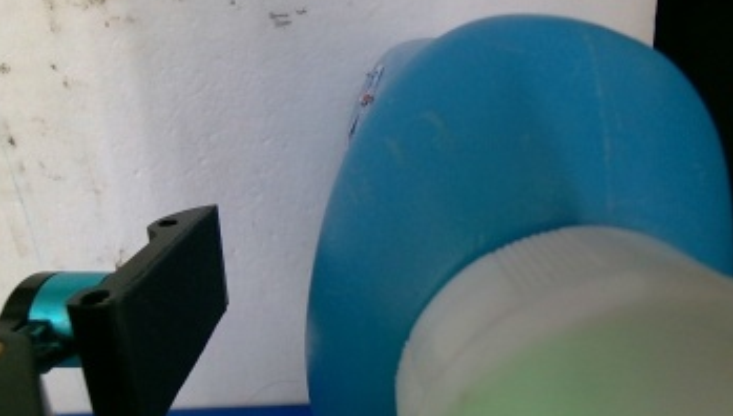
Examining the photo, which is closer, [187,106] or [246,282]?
[187,106]

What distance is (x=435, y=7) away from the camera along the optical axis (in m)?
0.200

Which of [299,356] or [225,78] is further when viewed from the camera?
[299,356]

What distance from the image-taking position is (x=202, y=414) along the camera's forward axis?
0.250 metres

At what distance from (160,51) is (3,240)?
0.415 ft

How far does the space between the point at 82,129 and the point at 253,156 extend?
0.260ft

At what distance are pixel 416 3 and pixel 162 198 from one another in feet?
0.490

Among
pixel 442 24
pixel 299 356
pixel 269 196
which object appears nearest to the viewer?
pixel 442 24

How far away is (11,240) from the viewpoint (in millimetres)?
228

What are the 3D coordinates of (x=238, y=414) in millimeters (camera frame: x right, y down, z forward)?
(-70, 114, 248)

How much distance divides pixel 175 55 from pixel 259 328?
0.140m

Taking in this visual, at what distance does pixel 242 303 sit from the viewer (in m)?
0.238

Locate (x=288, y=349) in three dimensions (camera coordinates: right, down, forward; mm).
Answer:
(-42, 77, 245)

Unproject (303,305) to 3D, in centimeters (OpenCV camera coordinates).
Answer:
(-3.3, 5.1, 23.8)

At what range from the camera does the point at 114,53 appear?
8.05 inches

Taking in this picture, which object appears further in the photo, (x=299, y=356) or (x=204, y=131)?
(x=299, y=356)

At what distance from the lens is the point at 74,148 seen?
21.6 cm

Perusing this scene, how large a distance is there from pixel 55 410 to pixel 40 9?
211 millimetres

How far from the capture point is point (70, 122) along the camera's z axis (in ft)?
0.697

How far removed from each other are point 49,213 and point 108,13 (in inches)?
3.94

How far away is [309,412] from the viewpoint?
24.6cm

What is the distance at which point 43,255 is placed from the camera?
23.0 cm

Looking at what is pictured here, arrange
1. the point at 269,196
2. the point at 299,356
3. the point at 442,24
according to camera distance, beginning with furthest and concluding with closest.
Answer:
1. the point at 299,356
2. the point at 269,196
3. the point at 442,24
